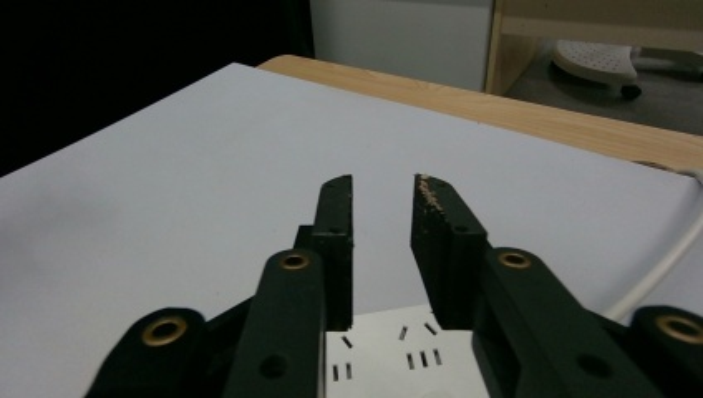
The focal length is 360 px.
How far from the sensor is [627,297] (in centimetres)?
19.7

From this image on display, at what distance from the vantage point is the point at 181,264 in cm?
27.3

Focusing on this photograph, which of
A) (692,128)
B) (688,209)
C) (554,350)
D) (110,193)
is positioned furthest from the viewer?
(692,128)

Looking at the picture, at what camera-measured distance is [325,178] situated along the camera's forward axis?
335mm

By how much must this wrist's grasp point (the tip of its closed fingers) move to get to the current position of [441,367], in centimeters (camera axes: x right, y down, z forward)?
(3.2, 7.0, 5.0)

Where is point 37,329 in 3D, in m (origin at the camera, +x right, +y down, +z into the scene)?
(-0.213, 0.089, 0.243)

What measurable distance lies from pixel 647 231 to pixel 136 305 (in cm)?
35.2

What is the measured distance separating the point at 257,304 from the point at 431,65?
4.993ft

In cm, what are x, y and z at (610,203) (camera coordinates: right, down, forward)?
(19.2, 0.3, 26.5)

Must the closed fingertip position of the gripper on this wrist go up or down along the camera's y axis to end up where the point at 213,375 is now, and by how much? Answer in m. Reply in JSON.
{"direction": "down", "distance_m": 0.025}

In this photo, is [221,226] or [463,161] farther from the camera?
[463,161]

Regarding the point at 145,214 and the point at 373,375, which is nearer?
the point at 373,375

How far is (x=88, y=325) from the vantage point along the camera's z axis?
0.240m

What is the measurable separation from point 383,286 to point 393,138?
7.23 inches

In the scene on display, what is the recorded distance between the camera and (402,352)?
0.558 ft

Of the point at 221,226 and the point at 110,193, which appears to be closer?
the point at 221,226

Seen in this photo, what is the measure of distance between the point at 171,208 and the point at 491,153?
29.9 centimetres

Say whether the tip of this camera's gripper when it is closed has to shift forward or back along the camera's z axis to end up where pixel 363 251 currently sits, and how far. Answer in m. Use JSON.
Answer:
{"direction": "forward", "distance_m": 0.148}

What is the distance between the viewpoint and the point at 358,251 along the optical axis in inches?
10.26

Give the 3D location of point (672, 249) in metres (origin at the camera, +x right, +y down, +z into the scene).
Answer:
(0.200, 0.032, 0.223)

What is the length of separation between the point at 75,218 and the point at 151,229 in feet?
0.304

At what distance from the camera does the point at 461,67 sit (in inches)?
54.75

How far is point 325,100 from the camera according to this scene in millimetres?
468

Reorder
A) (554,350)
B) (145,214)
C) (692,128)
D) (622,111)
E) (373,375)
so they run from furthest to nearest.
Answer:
(622,111) > (692,128) > (145,214) > (373,375) > (554,350)

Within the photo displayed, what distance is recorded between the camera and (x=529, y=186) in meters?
0.290

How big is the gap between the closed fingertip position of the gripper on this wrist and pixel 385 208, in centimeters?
18.1

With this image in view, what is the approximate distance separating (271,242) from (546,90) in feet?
5.789
